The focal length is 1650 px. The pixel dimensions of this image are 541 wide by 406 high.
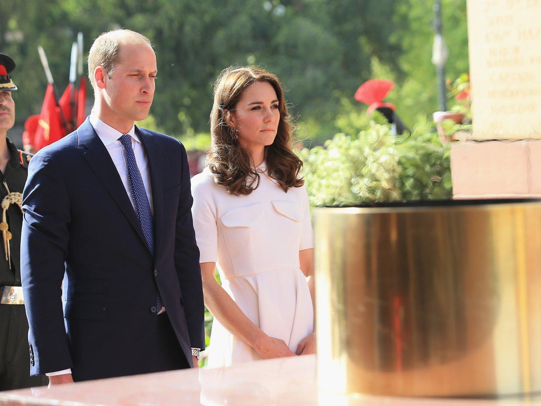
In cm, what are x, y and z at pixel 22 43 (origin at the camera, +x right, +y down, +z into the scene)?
(-937, -602, 6207)

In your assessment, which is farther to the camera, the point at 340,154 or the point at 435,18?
the point at 435,18

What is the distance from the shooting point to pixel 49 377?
5.27 meters

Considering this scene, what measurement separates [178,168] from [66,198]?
0.74 metres

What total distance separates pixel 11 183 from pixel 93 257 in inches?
86.3

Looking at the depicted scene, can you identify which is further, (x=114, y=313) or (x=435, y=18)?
(x=435, y=18)

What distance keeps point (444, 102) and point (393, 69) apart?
24.9 m

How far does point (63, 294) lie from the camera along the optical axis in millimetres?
5766

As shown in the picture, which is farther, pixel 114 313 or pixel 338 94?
pixel 338 94

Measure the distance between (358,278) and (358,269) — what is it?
1 cm

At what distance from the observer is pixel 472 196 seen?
7.47 metres

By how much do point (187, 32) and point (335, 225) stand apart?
61.0 metres

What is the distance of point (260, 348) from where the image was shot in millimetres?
6465

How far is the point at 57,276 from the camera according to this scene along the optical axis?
5353 millimetres

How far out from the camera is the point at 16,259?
725 cm

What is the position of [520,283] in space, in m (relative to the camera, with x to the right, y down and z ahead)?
(0.29, 0.09, 1.94)

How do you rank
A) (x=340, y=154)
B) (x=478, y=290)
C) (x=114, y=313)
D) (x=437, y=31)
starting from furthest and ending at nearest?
1. (x=437, y=31)
2. (x=340, y=154)
3. (x=114, y=313)
4. (x=478, y=290)

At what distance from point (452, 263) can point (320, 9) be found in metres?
66.9

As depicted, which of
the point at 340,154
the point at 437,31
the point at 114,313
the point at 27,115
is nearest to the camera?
the point at 114,313

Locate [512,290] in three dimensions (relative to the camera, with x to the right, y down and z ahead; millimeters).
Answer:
(284, 102, 1934)

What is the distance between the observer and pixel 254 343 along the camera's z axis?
21.3 feet

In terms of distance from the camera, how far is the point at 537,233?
1975mm

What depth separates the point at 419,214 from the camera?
76.8 inches
